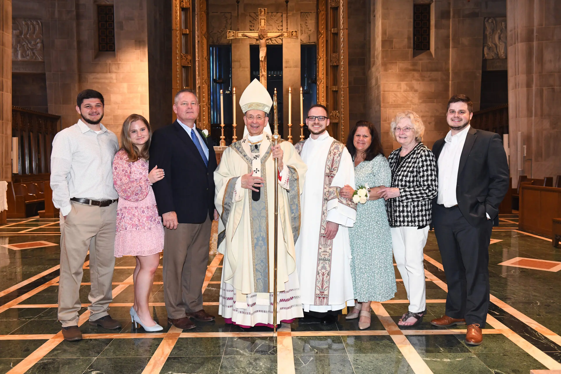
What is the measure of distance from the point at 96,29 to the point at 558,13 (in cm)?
1331

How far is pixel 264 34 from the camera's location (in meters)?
9.41

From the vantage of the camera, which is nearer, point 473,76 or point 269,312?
point 269,312

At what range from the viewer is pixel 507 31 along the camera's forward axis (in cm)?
1236

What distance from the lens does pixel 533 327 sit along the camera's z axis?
11.6 feet

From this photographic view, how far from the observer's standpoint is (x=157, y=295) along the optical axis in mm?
4496

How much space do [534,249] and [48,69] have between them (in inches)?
569

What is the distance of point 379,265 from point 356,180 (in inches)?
27.6

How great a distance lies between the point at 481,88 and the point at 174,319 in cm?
1587

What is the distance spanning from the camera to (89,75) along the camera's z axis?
14492 mm

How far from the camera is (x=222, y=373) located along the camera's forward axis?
9.09 ft

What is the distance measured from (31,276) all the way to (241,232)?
3264 millimetres

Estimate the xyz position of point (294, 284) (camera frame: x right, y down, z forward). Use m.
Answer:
(0.11, 0.77, 3.57)

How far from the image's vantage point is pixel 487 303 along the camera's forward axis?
3295 mm

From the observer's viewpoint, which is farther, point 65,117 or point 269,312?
point 65,117

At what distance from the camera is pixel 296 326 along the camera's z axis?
3596mm

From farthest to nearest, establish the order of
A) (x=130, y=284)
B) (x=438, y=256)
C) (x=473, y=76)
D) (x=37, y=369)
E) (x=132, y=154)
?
1. (x=473, y=76)
2. (x=438, y=256)
3. (x=130, y=284)
4. (x=132, y=154)
5. (x=37, y=369)

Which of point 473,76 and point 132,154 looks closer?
point 132,154

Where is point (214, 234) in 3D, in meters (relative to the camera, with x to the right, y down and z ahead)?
(-0.92, 0.67, 6.35)

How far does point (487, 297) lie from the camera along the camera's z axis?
3322 millimetres

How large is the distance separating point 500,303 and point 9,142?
10110 millimetres

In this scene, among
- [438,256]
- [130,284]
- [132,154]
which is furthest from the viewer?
[438,256]

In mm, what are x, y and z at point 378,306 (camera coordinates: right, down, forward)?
(903, 1095, 4156)
